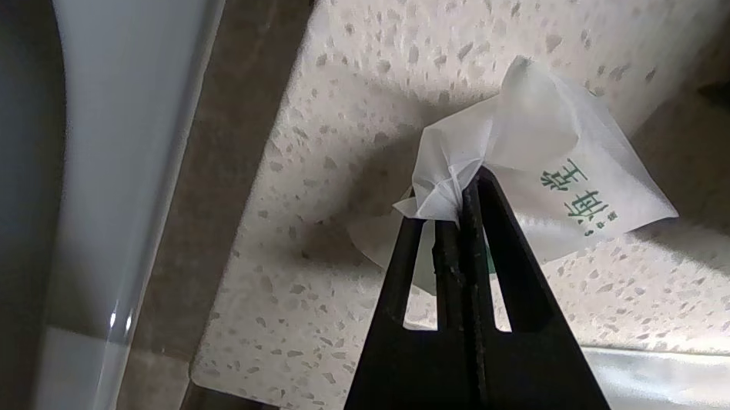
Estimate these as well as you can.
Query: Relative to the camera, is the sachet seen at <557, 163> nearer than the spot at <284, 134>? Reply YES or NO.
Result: YES.
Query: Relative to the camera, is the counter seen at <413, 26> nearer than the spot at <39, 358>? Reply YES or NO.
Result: YES.
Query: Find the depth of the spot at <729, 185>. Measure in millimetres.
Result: Approx. 140 millimetres.
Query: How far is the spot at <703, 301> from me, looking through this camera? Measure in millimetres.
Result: Approx. 159 millimetres.
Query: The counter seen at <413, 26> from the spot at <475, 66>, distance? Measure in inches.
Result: Approx. 0.8 inches.
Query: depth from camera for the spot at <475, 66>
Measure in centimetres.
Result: Approx. 12.8 centimetres.
